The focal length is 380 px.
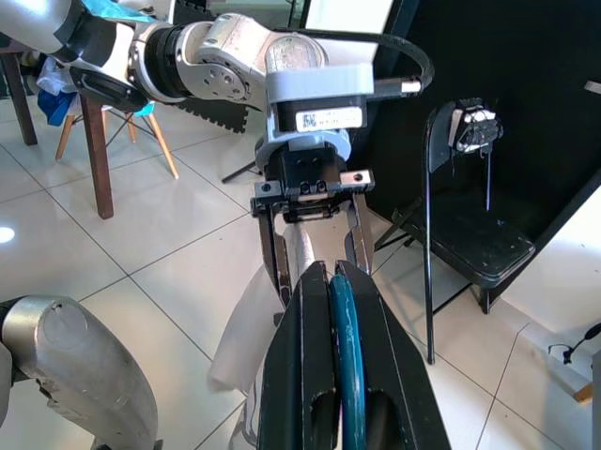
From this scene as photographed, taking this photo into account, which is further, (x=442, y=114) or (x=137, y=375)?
(x=442, y=114)

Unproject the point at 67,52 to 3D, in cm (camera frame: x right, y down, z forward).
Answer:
(-18.9, -13.5, 29.4)

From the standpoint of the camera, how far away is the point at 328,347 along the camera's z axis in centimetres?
7.1

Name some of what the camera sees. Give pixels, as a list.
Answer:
- blue hanger (343, 327)
- black chair (470, 243)

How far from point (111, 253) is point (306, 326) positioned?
128.0cm

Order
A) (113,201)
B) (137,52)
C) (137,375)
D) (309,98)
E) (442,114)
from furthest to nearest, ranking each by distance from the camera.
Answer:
(113,201), (442,114), (137,375), (137,52), (309,98)

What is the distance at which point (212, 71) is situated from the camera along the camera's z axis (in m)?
0.298

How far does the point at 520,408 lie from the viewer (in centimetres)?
107.1

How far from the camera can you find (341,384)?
0.065 m

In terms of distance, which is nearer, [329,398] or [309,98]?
[329,398]

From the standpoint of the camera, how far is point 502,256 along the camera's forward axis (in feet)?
3.461

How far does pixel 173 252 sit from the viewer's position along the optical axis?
4.108 ft

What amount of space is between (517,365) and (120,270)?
128.0cm

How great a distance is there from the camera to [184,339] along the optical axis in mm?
1042

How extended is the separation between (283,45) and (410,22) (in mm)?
1106

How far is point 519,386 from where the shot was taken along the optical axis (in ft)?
3.669

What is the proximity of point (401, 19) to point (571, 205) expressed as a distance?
751mm

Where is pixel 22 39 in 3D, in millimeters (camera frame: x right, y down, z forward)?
(-214, -138, 280)
